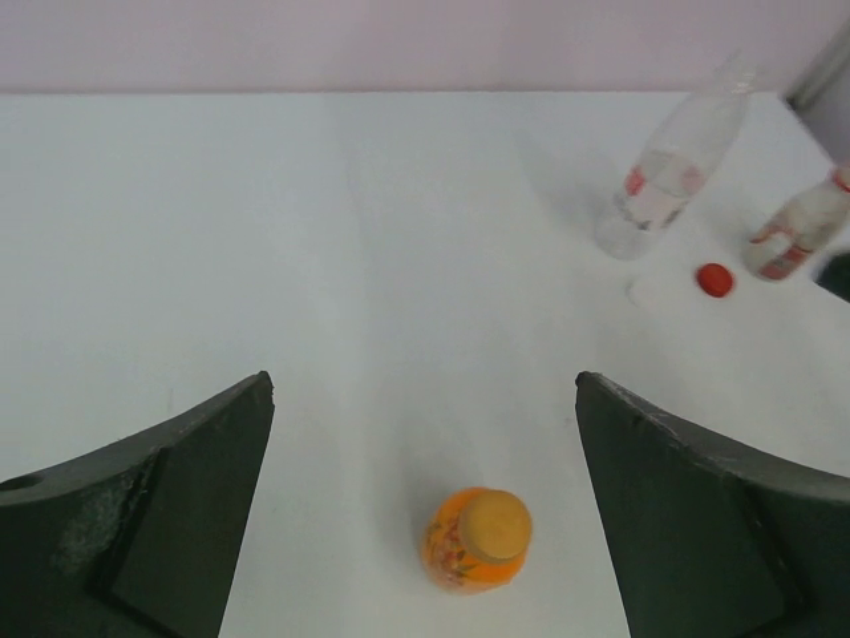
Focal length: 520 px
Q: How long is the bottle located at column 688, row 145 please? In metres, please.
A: About 0.209 m, I think.
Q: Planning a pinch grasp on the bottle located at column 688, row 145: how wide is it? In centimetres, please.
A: Probably around 6.2 cm.
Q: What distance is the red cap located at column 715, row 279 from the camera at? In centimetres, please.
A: 56.4 cm.
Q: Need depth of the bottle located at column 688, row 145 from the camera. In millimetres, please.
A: I'd estimate 450 mm.
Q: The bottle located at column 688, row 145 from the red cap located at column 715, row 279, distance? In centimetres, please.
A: Just about 17.8 cm.
